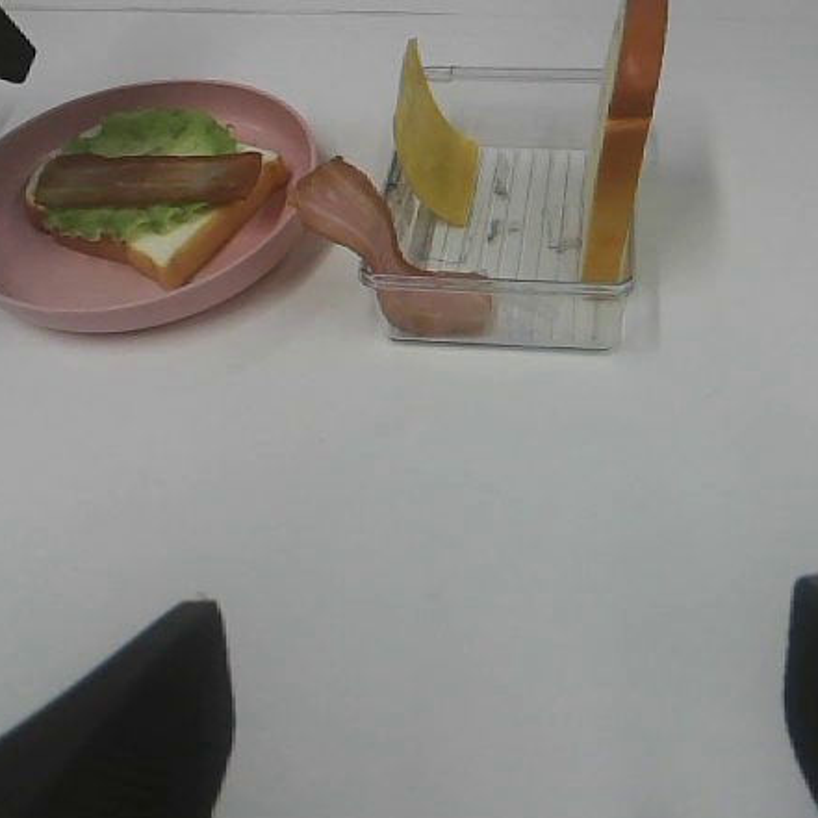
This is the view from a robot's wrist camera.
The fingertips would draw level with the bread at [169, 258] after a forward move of 39.2 centimeters.
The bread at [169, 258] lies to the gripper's left.
